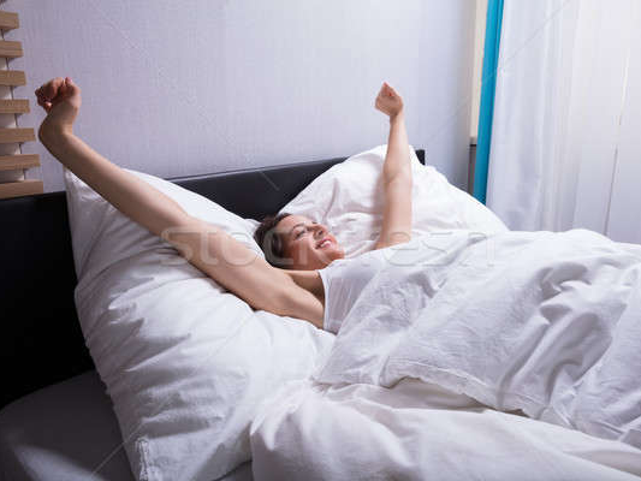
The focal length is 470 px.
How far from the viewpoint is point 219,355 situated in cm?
78

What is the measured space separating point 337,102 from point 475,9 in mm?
1163

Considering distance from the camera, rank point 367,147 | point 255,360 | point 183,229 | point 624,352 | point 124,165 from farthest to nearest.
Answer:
point 367,147, point 124,165, point 183,229, point 255,360, point 624,352

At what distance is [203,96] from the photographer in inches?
51.7

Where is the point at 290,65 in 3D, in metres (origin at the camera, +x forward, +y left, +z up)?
(1.56, 0.10, 0.58)

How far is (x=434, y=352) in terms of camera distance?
0.74 meters

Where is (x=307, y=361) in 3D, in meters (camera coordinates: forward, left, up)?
(0.87, 0.02, -0.22)

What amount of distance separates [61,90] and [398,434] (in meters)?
0.89

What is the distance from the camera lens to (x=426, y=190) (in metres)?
1.55

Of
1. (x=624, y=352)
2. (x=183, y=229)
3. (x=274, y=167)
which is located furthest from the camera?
(x=274, y=167)

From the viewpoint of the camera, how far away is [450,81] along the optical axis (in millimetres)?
2331

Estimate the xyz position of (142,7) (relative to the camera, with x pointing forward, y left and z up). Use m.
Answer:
(1.15, 0.43, 0.57)

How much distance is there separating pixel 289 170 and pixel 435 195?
0.48 meters

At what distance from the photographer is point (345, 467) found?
0.58 meters

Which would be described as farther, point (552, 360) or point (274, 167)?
point (274, 167)

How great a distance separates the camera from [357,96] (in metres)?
1.84

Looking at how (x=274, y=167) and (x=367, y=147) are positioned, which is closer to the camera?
(x=274, y=167)

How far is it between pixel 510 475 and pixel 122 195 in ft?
2.68

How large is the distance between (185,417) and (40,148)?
2.26ft

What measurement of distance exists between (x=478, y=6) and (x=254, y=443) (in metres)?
2.44

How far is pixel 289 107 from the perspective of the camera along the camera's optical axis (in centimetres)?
158

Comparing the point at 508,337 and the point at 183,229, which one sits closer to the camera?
the point at 508,337

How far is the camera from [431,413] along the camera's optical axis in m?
0.64
